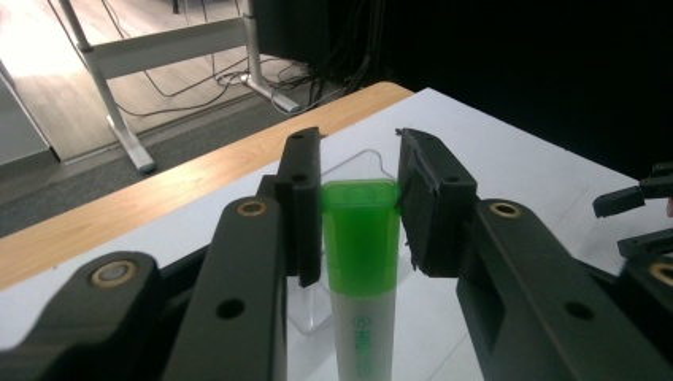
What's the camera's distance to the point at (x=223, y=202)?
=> About 40 centimetres
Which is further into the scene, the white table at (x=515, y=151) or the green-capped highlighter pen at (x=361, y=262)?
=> The white table
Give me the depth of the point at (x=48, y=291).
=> About 31 centimetres
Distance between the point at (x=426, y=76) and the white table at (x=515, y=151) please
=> About 99 centimetres
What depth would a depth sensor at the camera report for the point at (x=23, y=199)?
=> About 125 centimetres
